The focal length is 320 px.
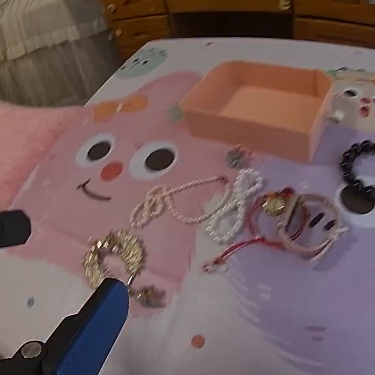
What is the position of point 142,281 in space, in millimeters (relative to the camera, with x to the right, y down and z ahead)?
(-50, 96, 316)

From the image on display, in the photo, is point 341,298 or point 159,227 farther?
point 159,227

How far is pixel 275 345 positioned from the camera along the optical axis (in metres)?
0.239

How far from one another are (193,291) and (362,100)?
1.157ft

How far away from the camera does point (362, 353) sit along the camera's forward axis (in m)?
0.208

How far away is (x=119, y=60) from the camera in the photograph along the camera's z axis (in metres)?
1.518

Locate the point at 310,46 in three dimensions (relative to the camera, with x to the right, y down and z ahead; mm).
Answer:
(222, -274, 524)

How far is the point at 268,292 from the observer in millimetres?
271

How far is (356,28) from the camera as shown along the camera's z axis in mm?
799

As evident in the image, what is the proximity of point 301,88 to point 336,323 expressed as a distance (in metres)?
0.326

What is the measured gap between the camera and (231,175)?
0.371 metres

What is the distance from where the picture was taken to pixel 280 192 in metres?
0.328

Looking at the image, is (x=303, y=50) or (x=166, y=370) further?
(x=303, y=50)

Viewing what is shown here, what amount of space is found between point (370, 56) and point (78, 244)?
1.842 ft

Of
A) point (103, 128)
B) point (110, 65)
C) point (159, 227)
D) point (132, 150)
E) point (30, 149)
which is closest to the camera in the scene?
point (159, 227)

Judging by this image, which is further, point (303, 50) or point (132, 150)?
point (303, 50)

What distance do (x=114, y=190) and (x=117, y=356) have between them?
210mm

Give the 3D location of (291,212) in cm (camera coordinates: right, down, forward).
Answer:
(10.6, 2.6, 31.0)

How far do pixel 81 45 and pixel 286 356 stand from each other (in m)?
1.510

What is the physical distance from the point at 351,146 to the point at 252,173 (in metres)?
0.124

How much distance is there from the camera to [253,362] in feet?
0.772

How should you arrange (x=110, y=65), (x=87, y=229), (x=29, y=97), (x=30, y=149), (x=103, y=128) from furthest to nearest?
(x=29, y=97)
(x=110, y=65)
(x=30, y=149)
(x=103, y=128)
(x=87, y=229)

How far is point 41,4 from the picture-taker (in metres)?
1.252
